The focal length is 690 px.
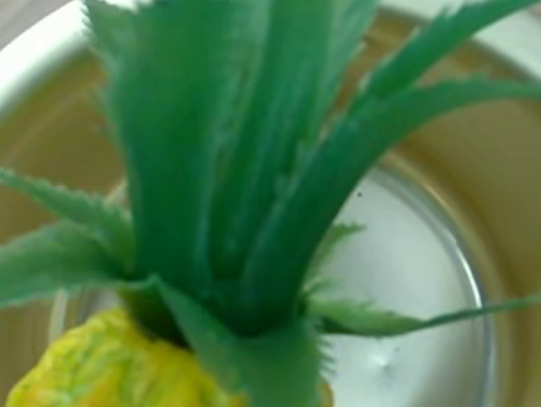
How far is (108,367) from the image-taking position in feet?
0.288

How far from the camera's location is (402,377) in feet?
0.624

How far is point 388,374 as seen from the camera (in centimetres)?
19.0

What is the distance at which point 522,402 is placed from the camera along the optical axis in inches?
6.84

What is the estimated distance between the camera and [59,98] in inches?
5.14

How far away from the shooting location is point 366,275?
0.191m

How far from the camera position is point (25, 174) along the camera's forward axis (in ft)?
0.441

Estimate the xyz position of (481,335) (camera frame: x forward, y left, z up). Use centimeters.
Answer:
(19.0, -5.8, -3.7)

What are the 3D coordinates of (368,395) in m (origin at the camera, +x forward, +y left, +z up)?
(0.190, -0.028, -0.054)

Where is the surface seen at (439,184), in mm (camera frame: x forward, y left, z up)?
(189, -45, 5)

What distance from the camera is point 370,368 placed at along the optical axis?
0.191m

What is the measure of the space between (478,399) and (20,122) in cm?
13.8

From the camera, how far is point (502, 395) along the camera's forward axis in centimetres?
18.3
